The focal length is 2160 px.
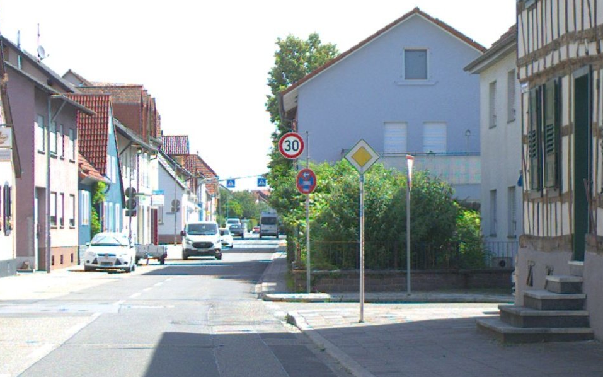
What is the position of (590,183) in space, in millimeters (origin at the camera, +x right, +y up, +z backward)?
(3802, 66, -28618)

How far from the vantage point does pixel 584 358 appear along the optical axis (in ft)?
75.9

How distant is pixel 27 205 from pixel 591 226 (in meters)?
43.2

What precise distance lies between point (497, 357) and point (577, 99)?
704cm

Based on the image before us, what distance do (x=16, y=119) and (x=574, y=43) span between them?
40.8 metres

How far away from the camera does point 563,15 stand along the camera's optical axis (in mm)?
30725

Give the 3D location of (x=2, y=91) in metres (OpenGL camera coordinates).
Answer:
(-9.02, 2.91, -64.88)

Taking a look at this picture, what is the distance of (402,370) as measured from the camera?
22.6 m

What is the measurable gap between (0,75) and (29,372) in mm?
43558

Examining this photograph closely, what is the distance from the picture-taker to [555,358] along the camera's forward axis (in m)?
23.4

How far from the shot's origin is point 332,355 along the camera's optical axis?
26.2 metres

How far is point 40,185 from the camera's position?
77.9 meters

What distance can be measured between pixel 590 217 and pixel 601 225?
1.72 feet

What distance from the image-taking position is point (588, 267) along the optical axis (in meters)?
28.0

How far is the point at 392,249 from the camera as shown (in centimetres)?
5004

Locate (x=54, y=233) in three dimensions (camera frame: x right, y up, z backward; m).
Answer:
(-8.94, -1.62, -77.91)

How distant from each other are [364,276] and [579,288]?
73.6 feet

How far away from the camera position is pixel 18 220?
67627 millimetres
